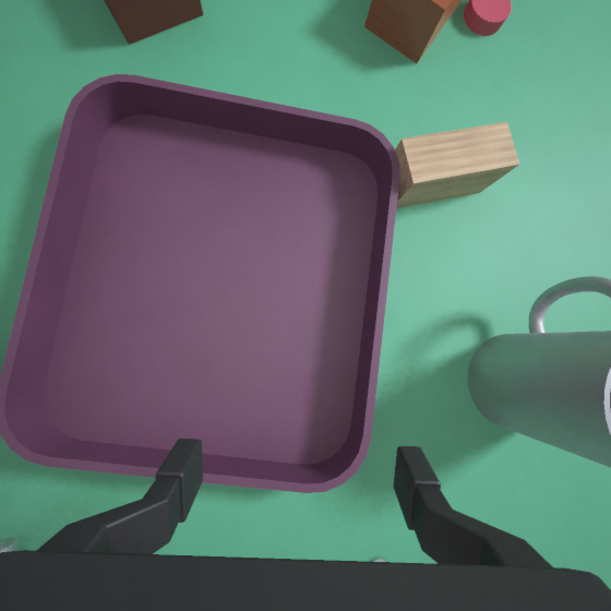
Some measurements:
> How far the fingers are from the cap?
~0.399 m
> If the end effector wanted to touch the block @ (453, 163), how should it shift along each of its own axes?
right: 0.109 m / up: 0.132 m / forward: 0.151 m
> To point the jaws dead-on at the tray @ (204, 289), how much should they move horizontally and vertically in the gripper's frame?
left: 0.077 m / up: 0.040 m
